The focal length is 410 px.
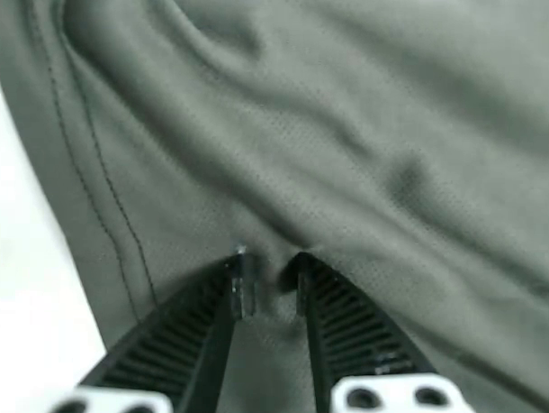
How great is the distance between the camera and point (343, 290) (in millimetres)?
105

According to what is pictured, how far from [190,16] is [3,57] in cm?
5.2

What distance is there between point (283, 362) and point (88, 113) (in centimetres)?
10.0

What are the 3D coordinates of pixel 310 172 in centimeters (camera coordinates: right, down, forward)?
(1.1, -1.0, 12.2)

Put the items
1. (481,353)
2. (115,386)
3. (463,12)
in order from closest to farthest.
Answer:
(115,386) → (463,12) → (481,353)

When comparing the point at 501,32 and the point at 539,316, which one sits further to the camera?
the point at 539,316

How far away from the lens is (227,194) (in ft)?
0.403

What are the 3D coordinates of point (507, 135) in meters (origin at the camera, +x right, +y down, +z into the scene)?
(0.069, -0.021, 0.122)

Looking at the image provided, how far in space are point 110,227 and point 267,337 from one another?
6.2cm

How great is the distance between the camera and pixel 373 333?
0.089m

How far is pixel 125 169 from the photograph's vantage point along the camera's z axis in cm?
12.1

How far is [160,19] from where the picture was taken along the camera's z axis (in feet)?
0.365

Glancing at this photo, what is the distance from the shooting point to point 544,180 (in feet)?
0.413

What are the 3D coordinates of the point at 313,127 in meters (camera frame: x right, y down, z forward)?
(0.012, -0.023, 0.121)

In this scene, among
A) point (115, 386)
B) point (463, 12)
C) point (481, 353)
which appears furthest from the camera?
point (481, 353)

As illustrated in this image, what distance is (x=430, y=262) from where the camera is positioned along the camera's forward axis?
0.422 ft

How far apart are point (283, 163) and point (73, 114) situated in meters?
0.062

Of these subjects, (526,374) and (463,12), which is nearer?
(463,12)

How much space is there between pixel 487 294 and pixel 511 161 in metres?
0.044

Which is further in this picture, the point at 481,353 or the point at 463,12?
the point at 481,353

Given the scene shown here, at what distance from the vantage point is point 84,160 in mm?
120

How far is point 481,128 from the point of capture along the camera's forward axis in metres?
0.122
